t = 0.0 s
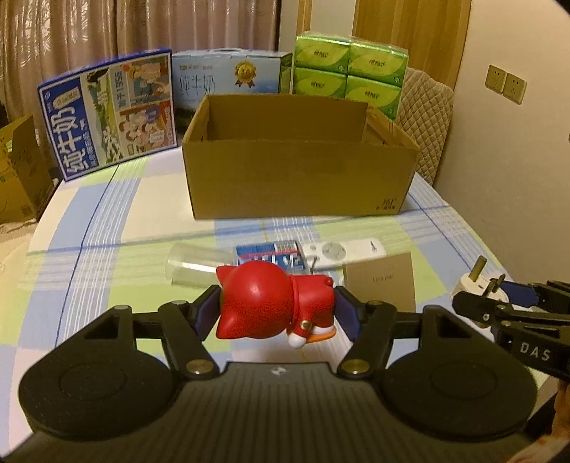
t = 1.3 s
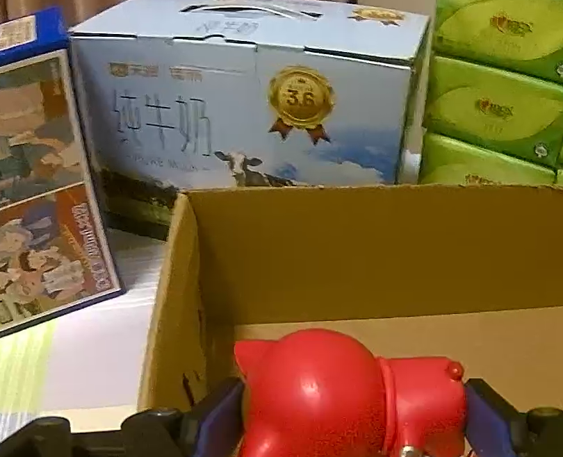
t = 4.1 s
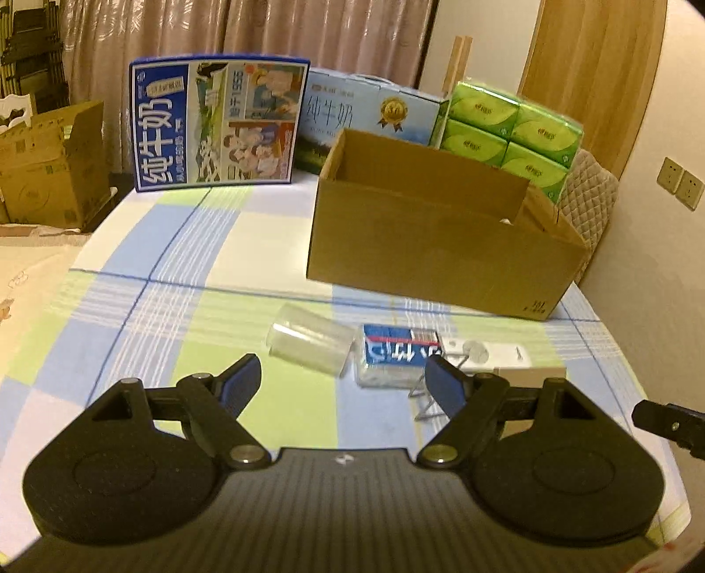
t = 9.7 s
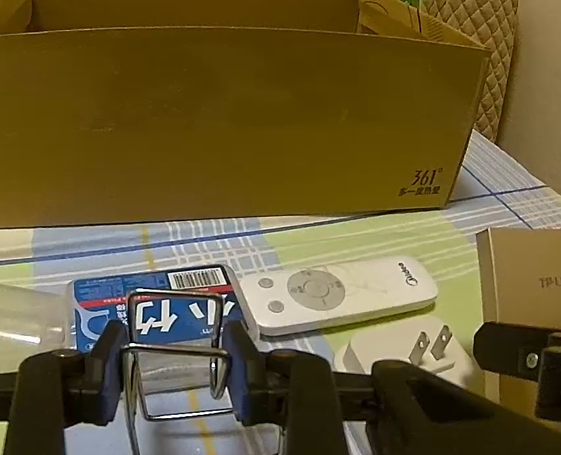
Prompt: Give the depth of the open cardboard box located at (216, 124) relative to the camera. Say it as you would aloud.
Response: Twenty-seven centimetres

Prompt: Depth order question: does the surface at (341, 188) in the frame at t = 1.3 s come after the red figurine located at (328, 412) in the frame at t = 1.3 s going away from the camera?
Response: Yes

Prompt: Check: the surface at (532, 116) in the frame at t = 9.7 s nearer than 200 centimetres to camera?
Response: Yes

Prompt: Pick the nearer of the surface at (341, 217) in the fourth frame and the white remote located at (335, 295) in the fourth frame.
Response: The white remote located at (335, 295) in the fourth frame

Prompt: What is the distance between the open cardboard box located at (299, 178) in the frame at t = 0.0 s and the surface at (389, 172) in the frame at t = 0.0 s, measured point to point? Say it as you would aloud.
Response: Thirteen centimetres

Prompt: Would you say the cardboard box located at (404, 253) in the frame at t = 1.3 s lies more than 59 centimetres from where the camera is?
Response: No

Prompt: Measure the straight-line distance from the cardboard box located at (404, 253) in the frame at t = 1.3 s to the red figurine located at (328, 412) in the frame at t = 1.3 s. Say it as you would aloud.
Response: Twenty-four centimetres

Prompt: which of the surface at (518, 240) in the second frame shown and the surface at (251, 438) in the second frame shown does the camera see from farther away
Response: The surface at (518, 240) in the second frame shown

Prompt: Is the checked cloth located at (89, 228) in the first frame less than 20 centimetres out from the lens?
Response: No

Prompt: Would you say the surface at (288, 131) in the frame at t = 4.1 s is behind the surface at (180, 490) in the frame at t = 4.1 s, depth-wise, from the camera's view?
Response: Yes

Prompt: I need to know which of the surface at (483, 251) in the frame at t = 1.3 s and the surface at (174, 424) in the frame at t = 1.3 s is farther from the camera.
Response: The surface at (483, 251) in the frame at t = 1.3 s

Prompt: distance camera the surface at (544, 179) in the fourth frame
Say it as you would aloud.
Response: Ninety-one centimetres

